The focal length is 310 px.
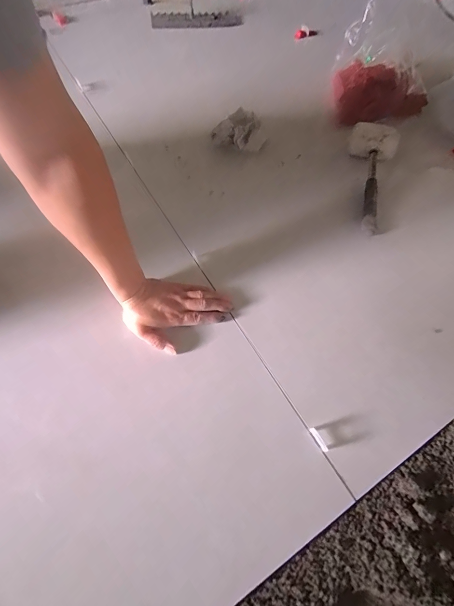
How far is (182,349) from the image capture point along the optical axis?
0.488 meters

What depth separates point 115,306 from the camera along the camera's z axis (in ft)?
3.032

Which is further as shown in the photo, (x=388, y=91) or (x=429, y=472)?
(x=388, y=91)

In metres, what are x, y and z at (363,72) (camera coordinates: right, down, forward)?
(0.337, -0.569, 0.751)

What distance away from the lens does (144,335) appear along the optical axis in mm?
474

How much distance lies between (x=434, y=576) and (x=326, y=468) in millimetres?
165

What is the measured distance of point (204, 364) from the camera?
831 mm

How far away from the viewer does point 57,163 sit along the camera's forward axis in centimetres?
29.9

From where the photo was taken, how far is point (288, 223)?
93.6 centimetres

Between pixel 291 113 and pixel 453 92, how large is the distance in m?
0.422

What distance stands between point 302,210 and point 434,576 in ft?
2.587

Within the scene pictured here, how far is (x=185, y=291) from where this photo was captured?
51.3 centimetres

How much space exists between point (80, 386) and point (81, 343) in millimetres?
122

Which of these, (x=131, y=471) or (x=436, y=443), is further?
(x=131, y=471)

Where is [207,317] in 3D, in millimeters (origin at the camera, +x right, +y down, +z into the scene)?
(-32, 25, 504)

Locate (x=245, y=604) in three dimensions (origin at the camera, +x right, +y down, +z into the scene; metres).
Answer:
(0.021, 0.356, 0.362)

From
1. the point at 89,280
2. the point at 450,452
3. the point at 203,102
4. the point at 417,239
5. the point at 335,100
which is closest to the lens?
the point at 450,452

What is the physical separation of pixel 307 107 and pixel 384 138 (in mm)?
341

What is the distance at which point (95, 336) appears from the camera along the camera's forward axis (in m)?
0.890

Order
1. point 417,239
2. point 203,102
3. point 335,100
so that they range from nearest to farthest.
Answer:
point 335,100, point 203,102, point 417,239

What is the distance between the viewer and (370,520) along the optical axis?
1.323 feet

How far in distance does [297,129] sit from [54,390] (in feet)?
3.248

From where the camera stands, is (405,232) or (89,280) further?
(405,232)
